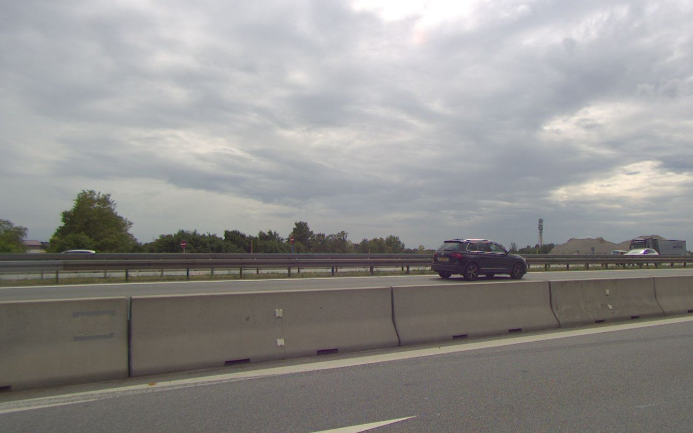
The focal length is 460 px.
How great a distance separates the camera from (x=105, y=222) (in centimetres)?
6606

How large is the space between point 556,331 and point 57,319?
706 centimetres

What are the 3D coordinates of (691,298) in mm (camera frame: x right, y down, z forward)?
(8279, 1882, 10687)

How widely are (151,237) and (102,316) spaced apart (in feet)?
211

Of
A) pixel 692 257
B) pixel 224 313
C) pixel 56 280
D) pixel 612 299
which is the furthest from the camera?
pixel 692 257

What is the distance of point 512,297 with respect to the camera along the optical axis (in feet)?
26.3

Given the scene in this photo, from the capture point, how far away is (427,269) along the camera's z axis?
17420mm

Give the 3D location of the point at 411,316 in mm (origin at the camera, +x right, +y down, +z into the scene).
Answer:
(1009, 1476, 6984)

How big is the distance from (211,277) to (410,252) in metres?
7.20

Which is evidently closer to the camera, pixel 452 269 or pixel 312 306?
pixel 312 306

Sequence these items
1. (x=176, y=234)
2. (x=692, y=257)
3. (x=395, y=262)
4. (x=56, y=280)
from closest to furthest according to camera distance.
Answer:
(x=56, y=280)
(x=395, y=262)
(x=692, y=257)
(x=176, y=234)

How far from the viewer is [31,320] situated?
4.80 metres

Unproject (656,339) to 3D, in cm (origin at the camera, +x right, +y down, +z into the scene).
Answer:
(485, 183, 695)

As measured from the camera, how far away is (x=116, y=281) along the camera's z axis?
14.9m

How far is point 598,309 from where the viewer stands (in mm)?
8954

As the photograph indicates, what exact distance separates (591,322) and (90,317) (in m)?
8.13

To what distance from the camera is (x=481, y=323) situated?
748cm

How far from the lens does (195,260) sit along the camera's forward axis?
56.4 ft

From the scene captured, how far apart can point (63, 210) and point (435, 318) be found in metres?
69.2

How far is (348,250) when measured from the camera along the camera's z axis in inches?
920

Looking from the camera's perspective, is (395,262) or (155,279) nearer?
(155,279)

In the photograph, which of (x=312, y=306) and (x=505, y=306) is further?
(x=505, y=306)

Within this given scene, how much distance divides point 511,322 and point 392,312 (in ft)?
7.75
